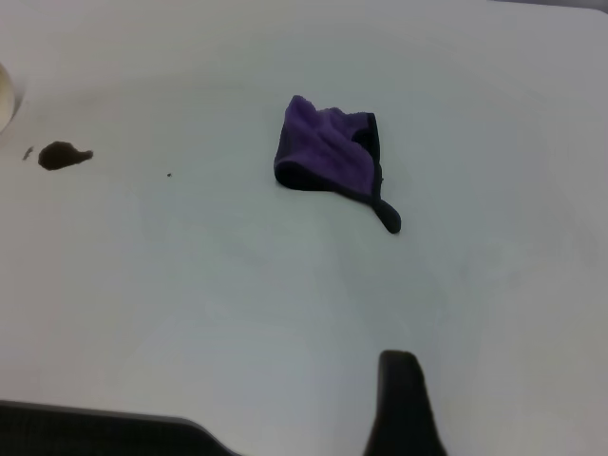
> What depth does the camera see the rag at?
Somewhere near 622 millimetres.
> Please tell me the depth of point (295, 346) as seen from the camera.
Somewhere near 504 millimetres.
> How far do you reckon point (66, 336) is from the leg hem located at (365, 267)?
I'd need a view that shows the leg hem, and this one doesn't.
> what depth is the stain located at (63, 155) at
Approximately 635 millimetres.
